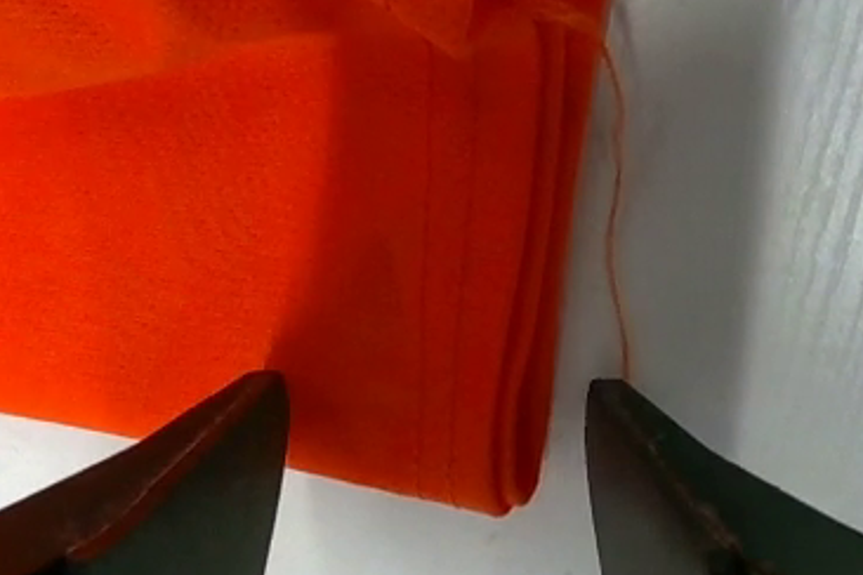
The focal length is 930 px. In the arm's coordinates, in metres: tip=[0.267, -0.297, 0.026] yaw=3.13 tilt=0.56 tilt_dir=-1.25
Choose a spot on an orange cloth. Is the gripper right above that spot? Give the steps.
Orange cloth: pixel (145, 88)
Spot straight below the gripper: (435, 394)
Gap right in the image ≈ -0.047 m
Gap up in the image ≈ 0.047 m
Image right, in the arm's axes = (cos(yaw), sin(yaw)) = (cos(3.13), sin(3.13)) = (-1.000, 0.012)
Image up, in the arm's axes = (-sin(yaw), cos(yaw)) = (-0.012, -1.000)
Move = gap right * image right + gap up * image up = -0.047 * (-1.000, 0.012) + 0.047 * (-0.012, -1.000) = (0.046, -0.048) m
Target = tip + move = (0.267, -0.297) + (0.046, -0.048) = (0.313, -0.345) m
Distance to move = sqrt(0.046^2 + (-0.048)^2) = 0.066 m
Lined up (within 0.02 m)? 0.066 >= 0.02, so no
